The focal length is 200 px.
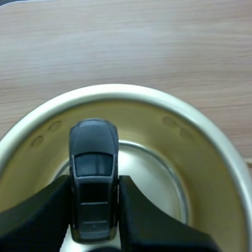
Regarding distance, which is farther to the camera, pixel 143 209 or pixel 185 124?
pixel 185 124

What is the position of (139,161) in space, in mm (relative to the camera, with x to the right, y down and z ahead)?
(12, 32, 184)

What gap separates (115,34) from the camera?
0.774ft

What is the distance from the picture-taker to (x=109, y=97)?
0.133 m

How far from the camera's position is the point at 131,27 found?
0.787 feet

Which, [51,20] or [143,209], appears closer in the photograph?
[143,209]

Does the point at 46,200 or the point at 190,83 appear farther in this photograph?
the point at 190,83

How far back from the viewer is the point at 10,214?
6.7 centimetres

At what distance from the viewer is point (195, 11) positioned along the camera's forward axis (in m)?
0.253

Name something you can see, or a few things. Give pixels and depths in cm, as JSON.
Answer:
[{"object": "small dark toy car", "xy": [93, 152], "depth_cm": 10.2}]

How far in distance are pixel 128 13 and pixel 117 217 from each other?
23.1cm

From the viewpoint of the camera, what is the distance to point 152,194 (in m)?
0.174

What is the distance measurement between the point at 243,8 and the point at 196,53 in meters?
0.096

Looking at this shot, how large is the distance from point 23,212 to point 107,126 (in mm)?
55

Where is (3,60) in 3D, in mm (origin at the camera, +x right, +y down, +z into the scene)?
(-135, -73, 217)

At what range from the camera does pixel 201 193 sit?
0.151m

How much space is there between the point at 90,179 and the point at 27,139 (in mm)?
54

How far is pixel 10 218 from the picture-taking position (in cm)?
6.3
